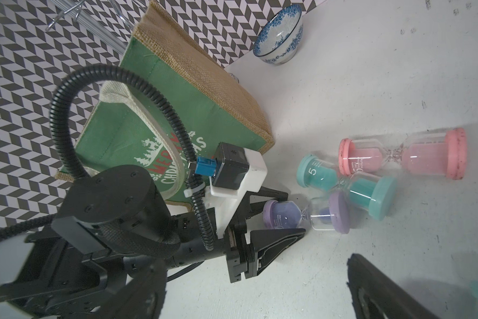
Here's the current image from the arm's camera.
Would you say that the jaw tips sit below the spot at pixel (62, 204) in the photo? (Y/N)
Y.
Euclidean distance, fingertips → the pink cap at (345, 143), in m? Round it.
0.19 metres.
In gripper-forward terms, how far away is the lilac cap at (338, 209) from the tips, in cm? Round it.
9 centimetres.
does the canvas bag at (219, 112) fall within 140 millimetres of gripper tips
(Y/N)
N.
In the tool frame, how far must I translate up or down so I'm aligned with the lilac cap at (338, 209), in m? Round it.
Down: 0.04 metres.
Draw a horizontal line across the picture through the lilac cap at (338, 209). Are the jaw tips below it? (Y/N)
Y.
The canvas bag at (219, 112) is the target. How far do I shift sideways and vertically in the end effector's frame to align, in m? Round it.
Left: 0.04 metres / up: 0.03 metres.
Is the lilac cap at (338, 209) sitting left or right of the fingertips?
Right.
